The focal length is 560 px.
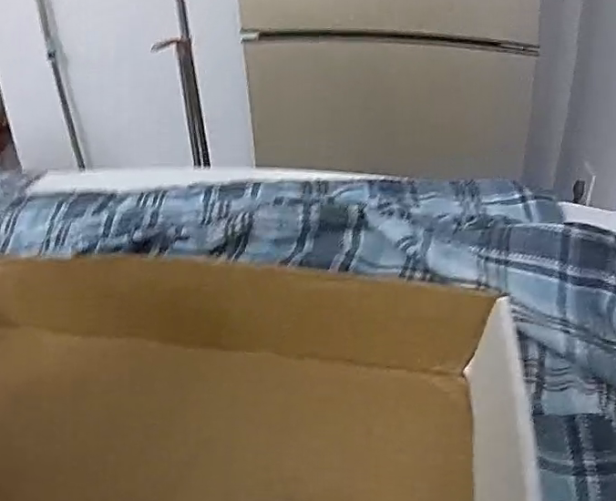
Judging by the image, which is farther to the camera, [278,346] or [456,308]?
[278,346]

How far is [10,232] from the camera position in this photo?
32.3cm

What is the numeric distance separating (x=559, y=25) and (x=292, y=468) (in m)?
1.52

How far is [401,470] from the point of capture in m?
0.18

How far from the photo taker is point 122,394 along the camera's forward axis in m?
0.20

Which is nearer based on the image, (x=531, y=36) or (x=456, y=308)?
(x=456, y=308)

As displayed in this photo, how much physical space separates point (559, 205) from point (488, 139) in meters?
0.69

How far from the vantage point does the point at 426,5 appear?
0.90 meters

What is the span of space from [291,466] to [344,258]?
5.15 inches

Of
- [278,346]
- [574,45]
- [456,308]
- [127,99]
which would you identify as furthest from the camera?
[127,99]

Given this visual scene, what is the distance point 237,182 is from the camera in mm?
357

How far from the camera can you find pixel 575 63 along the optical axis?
1376mm

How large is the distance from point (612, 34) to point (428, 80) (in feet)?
1.85

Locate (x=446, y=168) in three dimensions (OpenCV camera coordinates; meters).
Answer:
(0.262, -0.165, 1.043)

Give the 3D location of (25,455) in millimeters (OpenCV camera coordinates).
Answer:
(-105, 72, 179)

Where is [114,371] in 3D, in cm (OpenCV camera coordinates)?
(-7.9, 4.7, 21.6)

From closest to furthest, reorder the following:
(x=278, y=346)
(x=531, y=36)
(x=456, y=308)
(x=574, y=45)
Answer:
1. (x=456, y=308)
2. (x=278, y=346)
3. (x=531, y=36)
4. (x=574, y=45)

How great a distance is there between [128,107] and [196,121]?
1.434 ft

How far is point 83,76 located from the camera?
1.55 metres

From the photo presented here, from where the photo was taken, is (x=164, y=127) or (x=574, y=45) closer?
(x=574, y=45)

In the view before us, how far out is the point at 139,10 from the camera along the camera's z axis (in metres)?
1.43

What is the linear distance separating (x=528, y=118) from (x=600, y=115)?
16.31 inches

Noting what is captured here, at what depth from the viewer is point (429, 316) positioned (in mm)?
204
